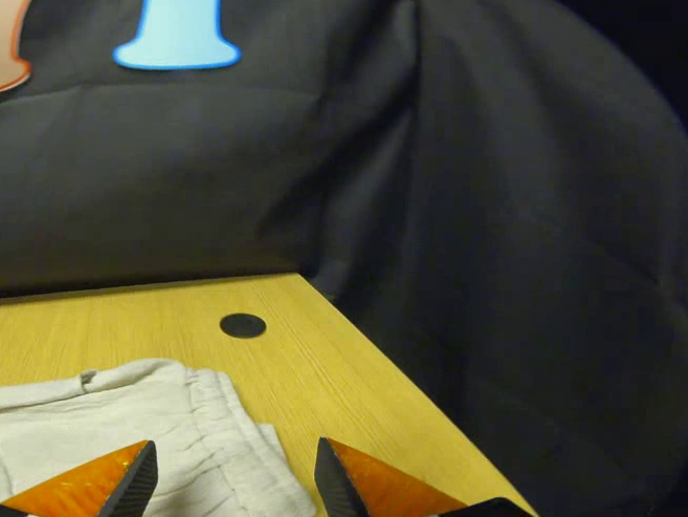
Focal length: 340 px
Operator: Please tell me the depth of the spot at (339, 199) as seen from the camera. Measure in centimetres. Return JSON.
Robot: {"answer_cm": 58.5}
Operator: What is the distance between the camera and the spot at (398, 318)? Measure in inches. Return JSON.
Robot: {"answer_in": 29.6}
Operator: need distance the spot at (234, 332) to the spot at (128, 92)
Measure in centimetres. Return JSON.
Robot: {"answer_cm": 36.5}
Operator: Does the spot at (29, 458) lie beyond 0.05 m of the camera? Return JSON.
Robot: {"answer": true}
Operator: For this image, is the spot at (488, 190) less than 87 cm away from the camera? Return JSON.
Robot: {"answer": true}
